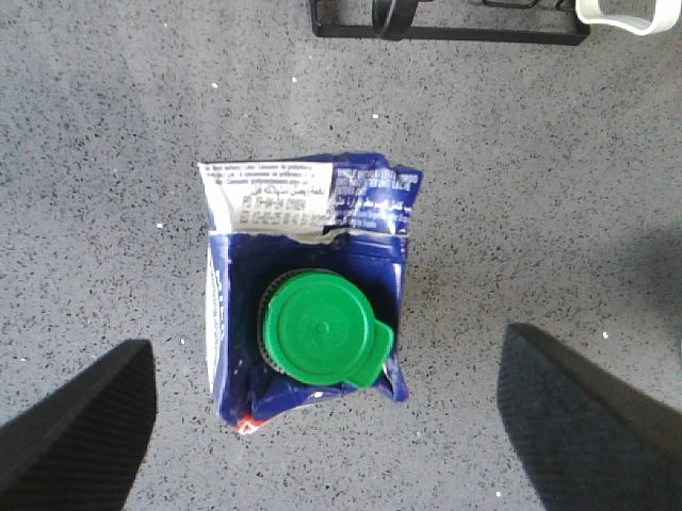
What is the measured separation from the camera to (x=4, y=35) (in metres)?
0.349

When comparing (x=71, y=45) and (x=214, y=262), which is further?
(x=71, y=45)

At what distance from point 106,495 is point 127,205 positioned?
282 mm

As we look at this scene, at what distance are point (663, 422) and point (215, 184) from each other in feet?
0.378

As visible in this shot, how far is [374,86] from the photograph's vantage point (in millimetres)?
395

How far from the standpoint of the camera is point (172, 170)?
1.146 ft

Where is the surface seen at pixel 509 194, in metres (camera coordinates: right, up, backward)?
(0.127, 0.029, -0.396)

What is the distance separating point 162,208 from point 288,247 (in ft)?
0.702

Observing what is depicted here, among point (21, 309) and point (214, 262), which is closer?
point (214, 262)

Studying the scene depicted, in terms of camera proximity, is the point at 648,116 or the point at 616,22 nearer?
the point at 616,22

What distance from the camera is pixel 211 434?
317 millimetres

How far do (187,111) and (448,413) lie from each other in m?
0.270

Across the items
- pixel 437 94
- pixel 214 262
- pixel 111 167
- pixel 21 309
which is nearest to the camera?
pixel 214 262

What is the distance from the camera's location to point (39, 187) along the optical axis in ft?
1.086

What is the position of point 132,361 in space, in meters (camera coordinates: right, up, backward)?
(-0.037, -0.023, -0.093)

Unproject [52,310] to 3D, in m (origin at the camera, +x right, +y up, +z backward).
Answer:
(-0.173, -0.047, -0.316)

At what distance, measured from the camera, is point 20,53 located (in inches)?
13.70

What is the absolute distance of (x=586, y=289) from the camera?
389 mm

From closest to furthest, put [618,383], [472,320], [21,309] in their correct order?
[618,383]
[21,309]
[472,320]

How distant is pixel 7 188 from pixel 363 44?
26.4cm

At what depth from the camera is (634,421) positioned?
0.232ft

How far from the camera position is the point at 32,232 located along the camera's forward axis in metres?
0.324

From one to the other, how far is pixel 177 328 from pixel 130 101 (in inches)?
6.14
